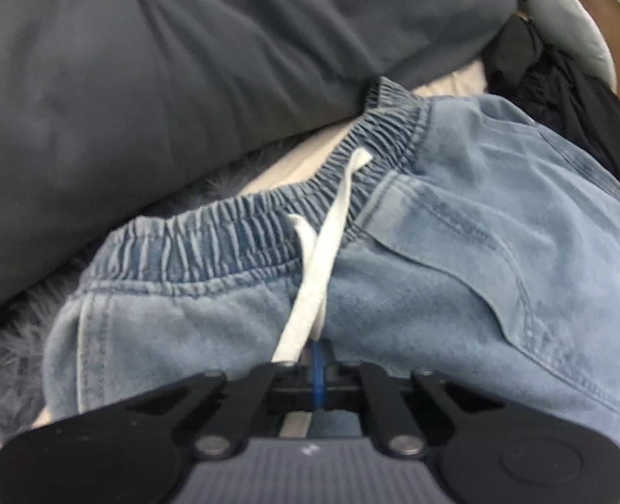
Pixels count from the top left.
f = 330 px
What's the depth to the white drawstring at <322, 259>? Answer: I'd estimate 13.9 cm.
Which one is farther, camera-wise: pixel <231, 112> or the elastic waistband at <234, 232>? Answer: Pixel <231, 112> is more distant.
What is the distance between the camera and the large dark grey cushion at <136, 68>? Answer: Around 13.0 cm.
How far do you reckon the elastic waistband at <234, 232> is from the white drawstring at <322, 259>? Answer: Estimated: 3.9 cm.
